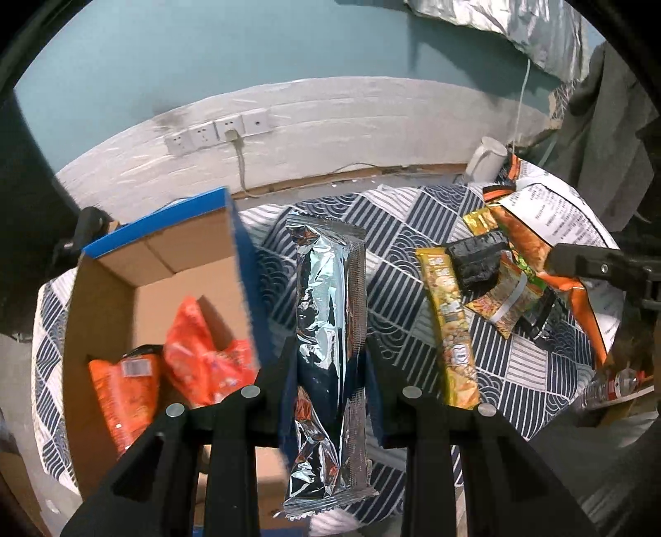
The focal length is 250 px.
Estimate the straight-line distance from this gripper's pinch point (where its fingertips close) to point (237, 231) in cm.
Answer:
13.8

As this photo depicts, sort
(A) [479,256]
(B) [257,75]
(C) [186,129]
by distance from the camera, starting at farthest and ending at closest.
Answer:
(C) [186,129]
(B) [257,75]
(A) [479,256]

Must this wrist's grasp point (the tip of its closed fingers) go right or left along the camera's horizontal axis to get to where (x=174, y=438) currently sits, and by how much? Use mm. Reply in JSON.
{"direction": "left", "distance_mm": 43}

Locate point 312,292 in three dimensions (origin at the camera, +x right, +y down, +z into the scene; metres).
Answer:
(-0.007, 0.006, 0.112)

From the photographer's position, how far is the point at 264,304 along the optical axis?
27.9 centimetres

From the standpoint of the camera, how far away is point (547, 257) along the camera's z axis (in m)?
0.113

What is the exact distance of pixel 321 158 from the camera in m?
0.822

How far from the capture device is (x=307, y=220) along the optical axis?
0.403ft

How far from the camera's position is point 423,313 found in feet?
0.969

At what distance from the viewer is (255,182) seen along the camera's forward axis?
2.746 ft

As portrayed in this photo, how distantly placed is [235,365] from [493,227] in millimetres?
398

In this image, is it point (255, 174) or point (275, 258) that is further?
point (255, 174)

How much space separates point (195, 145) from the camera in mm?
631

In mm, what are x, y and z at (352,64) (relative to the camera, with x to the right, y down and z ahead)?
(65, -606, 525)

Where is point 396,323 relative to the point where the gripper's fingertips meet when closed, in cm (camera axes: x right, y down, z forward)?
(7.9, 1.8, 15.5)

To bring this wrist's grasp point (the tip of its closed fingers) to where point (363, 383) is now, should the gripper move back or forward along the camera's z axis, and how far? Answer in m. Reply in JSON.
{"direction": "back", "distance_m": 0.023}

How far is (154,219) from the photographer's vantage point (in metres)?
0.221

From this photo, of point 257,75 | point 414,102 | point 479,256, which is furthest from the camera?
point 414,102

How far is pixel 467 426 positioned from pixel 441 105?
97.1 centimetres

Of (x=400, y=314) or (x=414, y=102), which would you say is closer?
(x=400, y=314)

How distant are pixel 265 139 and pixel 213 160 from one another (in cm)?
18.5

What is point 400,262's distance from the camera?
0.326 meters

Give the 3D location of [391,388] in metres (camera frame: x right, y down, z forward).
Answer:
(0.022, 0.039, 0.082)

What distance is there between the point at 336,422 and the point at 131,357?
24.1cm

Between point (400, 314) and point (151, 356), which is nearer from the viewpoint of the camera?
point (151, 356)

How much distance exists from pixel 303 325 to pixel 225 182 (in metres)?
0.856

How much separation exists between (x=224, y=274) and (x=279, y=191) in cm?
66.5
